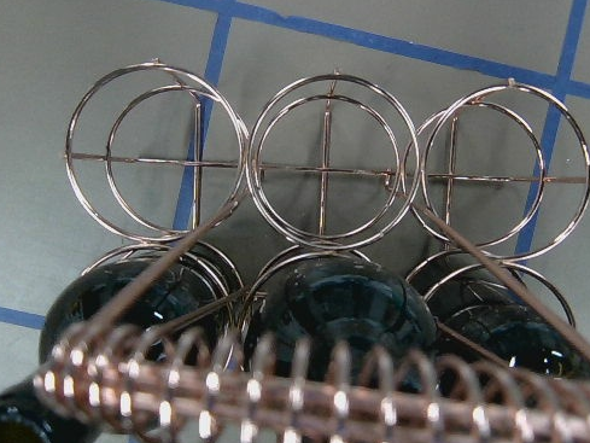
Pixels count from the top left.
<question>From this vantage point, how far off is pixel <586, 60>?</question>
<answer>37.6 cm</answer>
<question>Guess how far pixel <193, 298> is from the lens.</question>
<answer>25.0 cm</answer>
<question>How far from the camera would you say pixel <523, 228> is?</question>
<answer>38.4 cm</answer>
<question>distance camera pixel <467, 220></question>
<answer>38.3 cm</answer>
<question>Give the depth of pixel <444, 433> relative to the camera.</question>
<answer>11.4 cm</answer>
